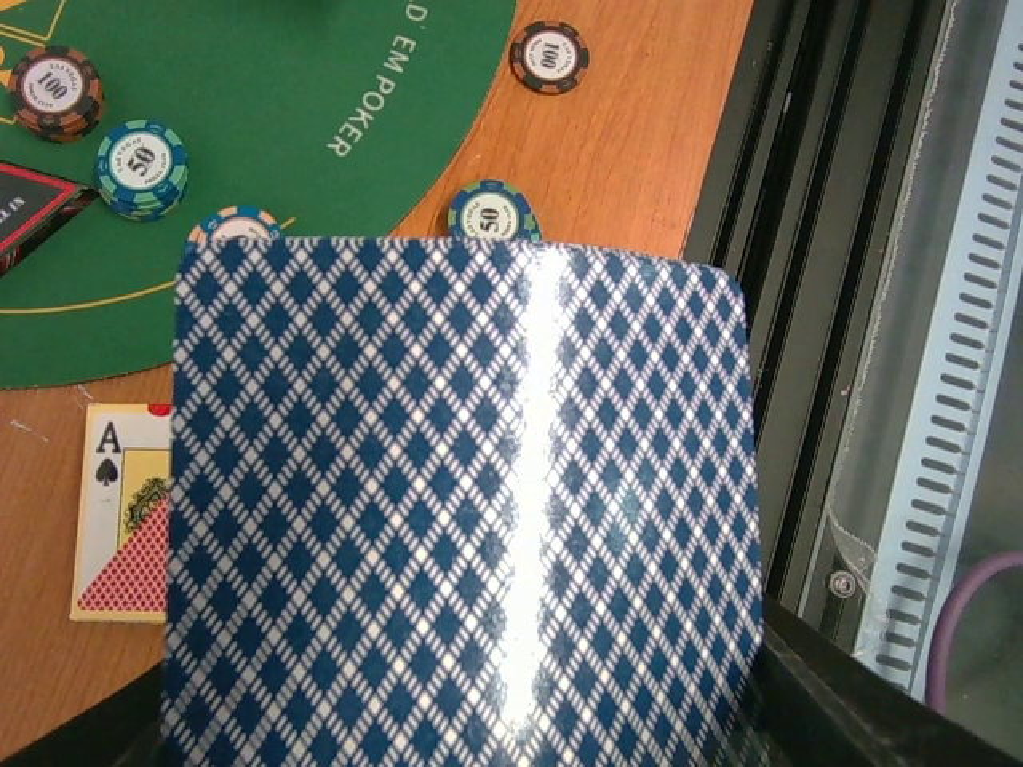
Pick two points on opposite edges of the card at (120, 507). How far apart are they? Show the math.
True size ~ 9.2 cm
Edge pixels: (117, 621), (124, 404)
Size in pixels = sqrt((124 - 117)**2 + (621 - 404)**2) = 217 px
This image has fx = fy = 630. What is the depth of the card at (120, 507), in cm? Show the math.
Depth = focal length * true size / size in pixels = 630 * 9.2 / 217 = 26.7 cm
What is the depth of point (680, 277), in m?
0.070
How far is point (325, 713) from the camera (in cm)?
5.2
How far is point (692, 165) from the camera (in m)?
0.318
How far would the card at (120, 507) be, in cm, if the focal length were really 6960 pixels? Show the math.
Depth = focal length * true size / size in pixels = 6960 * 9.2 / 217 = 295.1 cm
